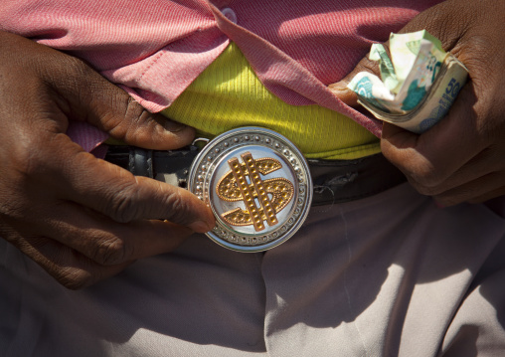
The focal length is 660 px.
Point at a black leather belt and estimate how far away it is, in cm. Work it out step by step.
Location: (323, 172)
Endpoints: (105, 157), (404, 181)
Apparent span = √((404 − 105)² + (181 − 157)²) = 300 px
Real span ≈ 20.6 cm
Depth = focal length × real span ÷ apparent span = 660 × 20.6 ÷ 300 = 45.3 cm
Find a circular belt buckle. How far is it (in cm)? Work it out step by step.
Location: (252, 188)
Endpoints: (226, 132), (279, 244)
Apparent span = √((279 − 226)² + (244 − 132)²) = 124 px
Real span ≈ 8.3 cm
Depth = focal length × real span ÷ apparent span = 660 × 8.3 ÷ 124 = 44.2 cm
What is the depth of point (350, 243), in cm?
48.1
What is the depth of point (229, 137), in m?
0.439
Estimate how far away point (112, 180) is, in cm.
41.7
